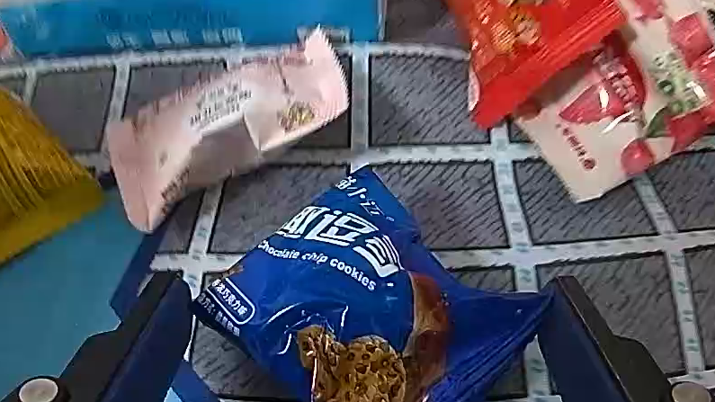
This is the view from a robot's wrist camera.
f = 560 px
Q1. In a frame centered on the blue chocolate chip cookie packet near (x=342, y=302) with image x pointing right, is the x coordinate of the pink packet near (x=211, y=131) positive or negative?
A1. negative

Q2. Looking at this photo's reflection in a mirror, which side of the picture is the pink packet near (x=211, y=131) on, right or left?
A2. right

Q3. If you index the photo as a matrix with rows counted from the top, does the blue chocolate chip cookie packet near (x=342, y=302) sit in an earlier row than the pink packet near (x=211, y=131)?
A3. no

